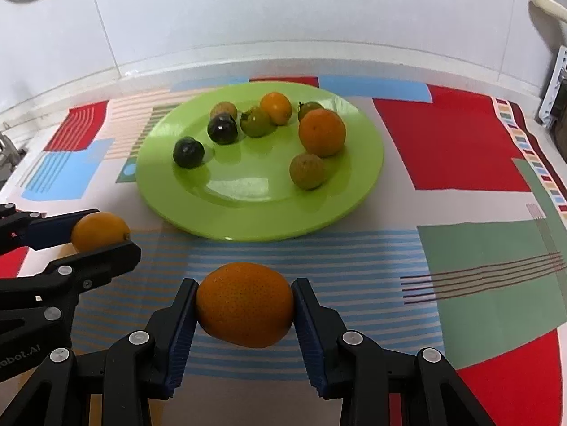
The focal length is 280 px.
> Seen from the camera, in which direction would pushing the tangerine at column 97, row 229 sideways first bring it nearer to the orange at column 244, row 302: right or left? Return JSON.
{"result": "right"}
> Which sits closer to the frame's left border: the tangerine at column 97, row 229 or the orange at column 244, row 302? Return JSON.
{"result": "the tangerine"}
